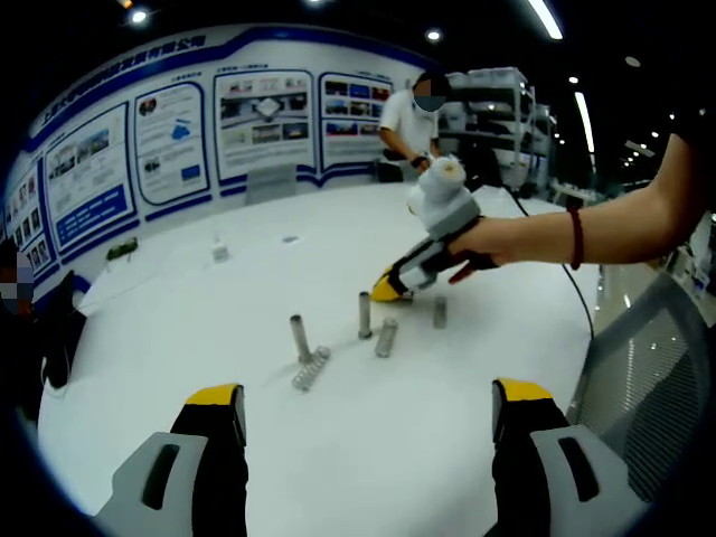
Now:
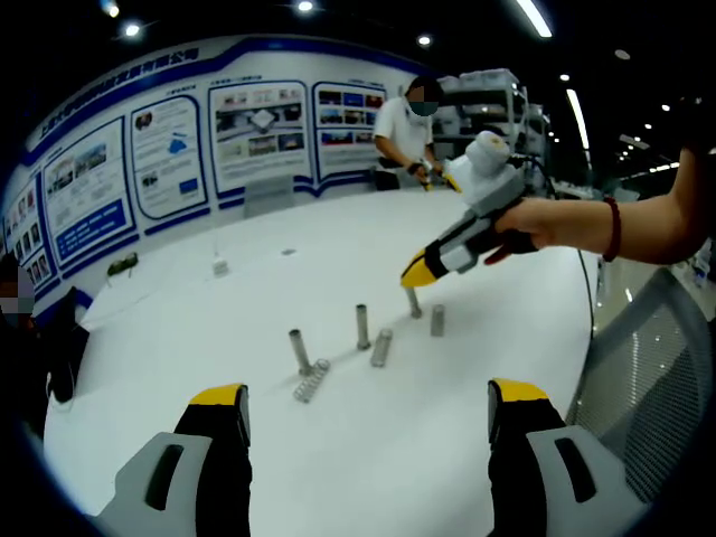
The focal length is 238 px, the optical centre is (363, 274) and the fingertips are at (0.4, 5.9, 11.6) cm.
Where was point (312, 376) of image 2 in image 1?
[312, 364]
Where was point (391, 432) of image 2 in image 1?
[392, 424]
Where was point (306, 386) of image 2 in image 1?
[306, 374]
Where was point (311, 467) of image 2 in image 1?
[310, 458]
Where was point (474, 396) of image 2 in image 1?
[476, 391]
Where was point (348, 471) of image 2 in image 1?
[347, 464]
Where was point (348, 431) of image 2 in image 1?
[348, 422]
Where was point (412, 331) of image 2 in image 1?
[415, 322]
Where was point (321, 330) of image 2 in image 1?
[323, 315]
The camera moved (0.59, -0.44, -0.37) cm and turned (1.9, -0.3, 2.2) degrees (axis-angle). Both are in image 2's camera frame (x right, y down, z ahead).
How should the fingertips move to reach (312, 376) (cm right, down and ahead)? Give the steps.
In image 1: (312, 364)
Lens distortion: small
Corrected for the turn = (312, 364) rotated by (-1.9, 0.3, -2.2) degrees = (316, 375)
Disparity in x = 316 - 312 = 4 px, too small to triangulate
Estimated depth ≈ 23.2 cm
Right of the camera ≈ -5.4 cm
Down from the camera ≈ 10.9 cm
Offset = (right, down, depth) - fingertips = (-5.4, 10.9, 23.2) - (0.4, 5.9, 11.6) = (-5.8, 5.0, 11.6) cm
Between the fingers? no
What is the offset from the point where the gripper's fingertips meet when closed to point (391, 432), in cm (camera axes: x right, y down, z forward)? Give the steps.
In image 1: (392, 424)
Lens distortion: too large to triangulate
Estimated depth ≈ 17.2 cm
Right of the camera ≈ 2.4 cm
Down from the camera ≈ 13.7 cm
Offset = (right, down, depth) - fingertips = (2.4, 13.7, 17.2) - (0.4, 5.9, 11.6) = (2.0, 7.8, 5.6) cm
Between the fingers? no
